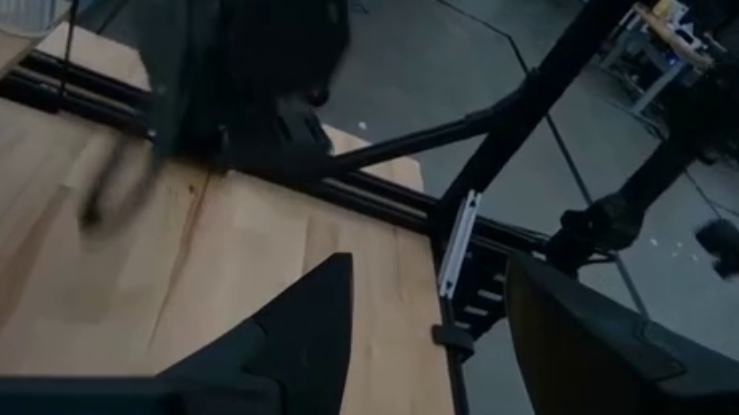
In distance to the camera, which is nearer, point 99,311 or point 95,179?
point 99,311

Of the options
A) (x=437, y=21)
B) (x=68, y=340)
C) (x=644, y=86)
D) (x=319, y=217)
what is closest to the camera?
(x=68, y=340)

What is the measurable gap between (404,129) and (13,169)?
8.181 ft

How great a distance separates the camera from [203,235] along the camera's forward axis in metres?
0.612

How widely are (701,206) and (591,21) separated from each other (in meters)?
4.590

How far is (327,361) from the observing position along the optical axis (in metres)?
0.080

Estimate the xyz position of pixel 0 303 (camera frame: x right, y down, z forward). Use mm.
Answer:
(-316, 82, 459)

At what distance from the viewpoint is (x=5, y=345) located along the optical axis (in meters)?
0.440

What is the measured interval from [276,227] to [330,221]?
0.288 ft

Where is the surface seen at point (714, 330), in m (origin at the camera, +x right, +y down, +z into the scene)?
(1.998, 0.714, 2.940)

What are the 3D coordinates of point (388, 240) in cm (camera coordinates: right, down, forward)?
(2.9, 4.7, 75.9)

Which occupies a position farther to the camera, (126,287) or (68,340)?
(126,287)

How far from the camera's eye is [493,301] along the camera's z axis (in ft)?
2.930

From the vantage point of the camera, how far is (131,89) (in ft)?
2.291

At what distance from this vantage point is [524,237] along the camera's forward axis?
894 millimetres

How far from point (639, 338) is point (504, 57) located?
508.7 centimetres

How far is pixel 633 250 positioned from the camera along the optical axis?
3189 millimetres

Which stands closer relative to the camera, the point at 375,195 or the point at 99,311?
the point at 99,311

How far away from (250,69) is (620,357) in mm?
250

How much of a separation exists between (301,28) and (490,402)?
5.920 ft

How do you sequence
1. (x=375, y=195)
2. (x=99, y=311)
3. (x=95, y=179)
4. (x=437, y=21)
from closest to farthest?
(x=99, y=311), (x=95, y=179), (x=375, y=195), (x=437, y=21)

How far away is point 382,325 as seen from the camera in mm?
641

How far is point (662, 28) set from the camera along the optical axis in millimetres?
4936
